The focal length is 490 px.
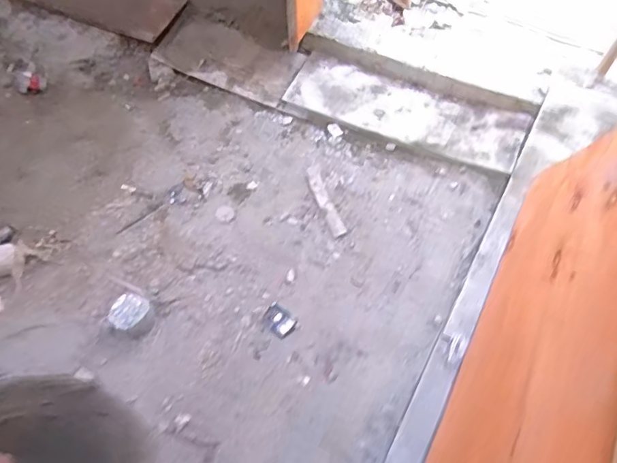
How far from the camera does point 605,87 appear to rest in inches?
84.33

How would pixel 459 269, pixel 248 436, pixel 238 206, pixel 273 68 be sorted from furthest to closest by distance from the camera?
pixel 273 68 > pixel 238 206 > pixel 459 269 > pixel 248 436

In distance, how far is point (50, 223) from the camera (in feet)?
5.738

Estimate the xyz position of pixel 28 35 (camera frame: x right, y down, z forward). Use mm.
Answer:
(-1207, -845, 2137)

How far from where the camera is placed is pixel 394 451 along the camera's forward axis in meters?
1.317

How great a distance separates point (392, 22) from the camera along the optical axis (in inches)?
96.57

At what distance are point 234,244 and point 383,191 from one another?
1.846 feet

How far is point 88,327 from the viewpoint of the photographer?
1547 mm

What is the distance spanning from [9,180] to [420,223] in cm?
151.0

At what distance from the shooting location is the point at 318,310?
1555mm

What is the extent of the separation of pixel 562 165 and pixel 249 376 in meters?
1.151

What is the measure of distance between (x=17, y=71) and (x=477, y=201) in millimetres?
1914

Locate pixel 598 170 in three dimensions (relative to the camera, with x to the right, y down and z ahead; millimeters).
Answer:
(780, -164, 1332)

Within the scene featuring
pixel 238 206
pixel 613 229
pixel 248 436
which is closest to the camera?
pixel 613 229

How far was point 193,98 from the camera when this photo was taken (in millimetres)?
2039

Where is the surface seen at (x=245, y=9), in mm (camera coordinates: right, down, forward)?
(-267, -941, 2095)

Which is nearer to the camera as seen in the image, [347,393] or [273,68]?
[347,393]

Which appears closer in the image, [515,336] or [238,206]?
[515,336]

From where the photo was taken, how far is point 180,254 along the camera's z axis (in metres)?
1.668

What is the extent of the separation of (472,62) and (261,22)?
0.883m

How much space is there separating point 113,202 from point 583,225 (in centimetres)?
149.0

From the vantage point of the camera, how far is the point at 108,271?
1.630 meters

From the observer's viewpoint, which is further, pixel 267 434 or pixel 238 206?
pixel 238 206
